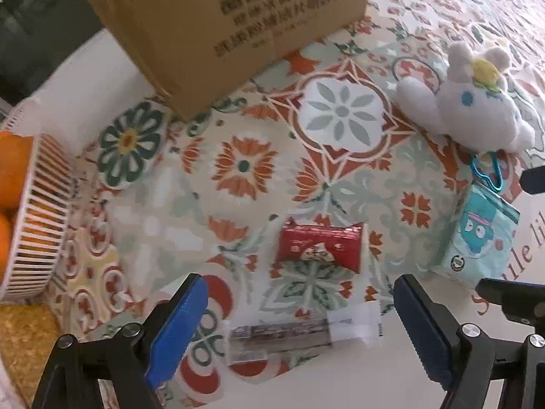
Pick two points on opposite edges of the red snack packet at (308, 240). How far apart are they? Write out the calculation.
Real size ≈ 5.4 cm
Edges: (279, 236), (361, 248)
Apparent size = √((361 − 279)² + (248 − 236)²) = 83 px
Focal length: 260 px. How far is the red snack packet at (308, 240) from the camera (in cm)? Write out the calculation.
Depth = focal length × real size / apparent size = 260 × 5.4 / 83 = 16.9 cm
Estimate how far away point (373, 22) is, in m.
0.238
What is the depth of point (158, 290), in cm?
17.9
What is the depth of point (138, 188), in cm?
20.2
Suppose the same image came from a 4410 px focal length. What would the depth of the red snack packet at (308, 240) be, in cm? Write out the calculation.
Depth = focal length × real size / apparent size = 4410 × 5.4 / 83 = 286.9 cm
